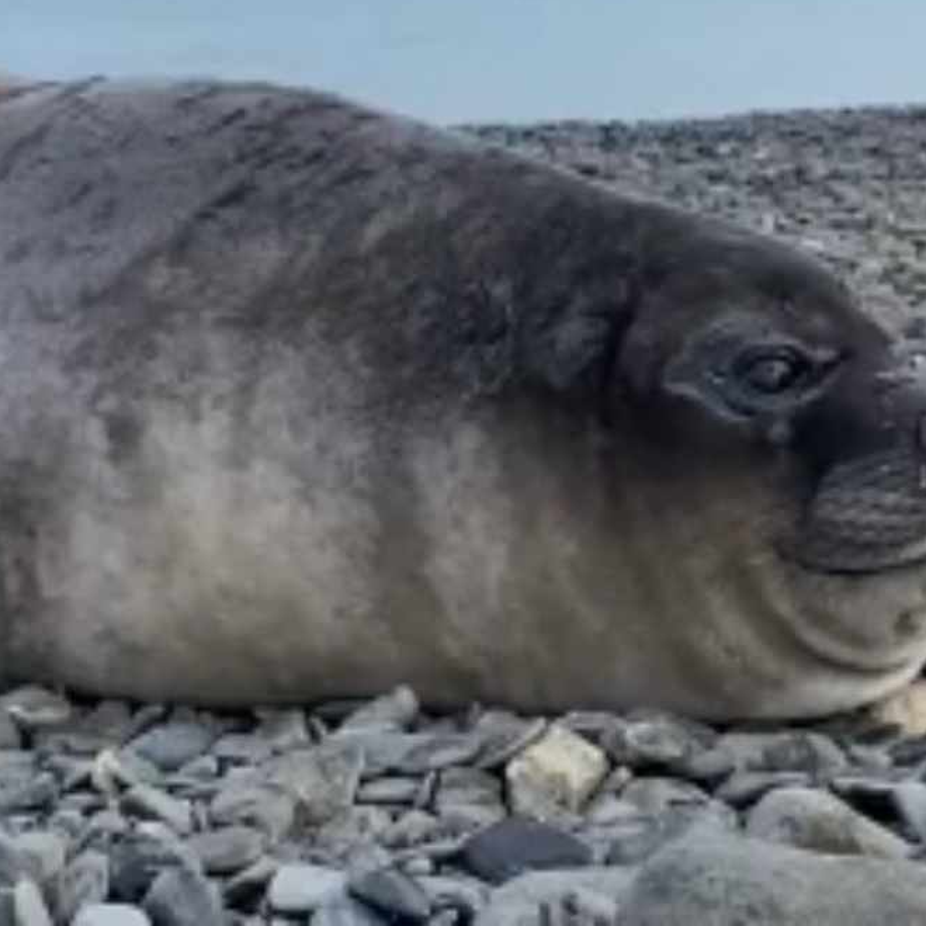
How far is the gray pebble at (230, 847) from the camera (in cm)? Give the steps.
Opposite edges: (190, 853), (263, 836)
True span ≈ 6.5 cm
Apparent span = √((263 - 190)² + (853 - 836)²) = 75 px
Focal length ≈ 2740 px
Depth = focal length × true span / apparent span = 2740 × 6.5 / 75 = 237.5 cm
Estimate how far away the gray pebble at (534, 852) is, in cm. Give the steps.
Opposite edges: (461, 863), (581, 839)
True span ≈ 10.5 cm
Apparent span = √((581 - 461)² + (863 - 839)²) = 122 px
Depth = focal length × true span / apparent span = 2740 × 10.5 / 122 = 235.8 cm
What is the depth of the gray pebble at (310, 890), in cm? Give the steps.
Opposite edges: (266, 886), (344, 886)
True span ≈ 6.4 cm
Apparent span = 344 - 266 = 78 px
Depth = focal length × true span / apparent span = 2740 × 6.4 / 78 = 224.8 cm
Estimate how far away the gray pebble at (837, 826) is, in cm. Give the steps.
Opposite edges: (744, 821), (911, 848)
True span ≈ 14.7 cm
Apparent span = √((911 - 744)² + (848 - 821)²) = 169 px
Depth = focal length × true span / apparent span = 2740 × 14.7 / 169 = 238.3 cm
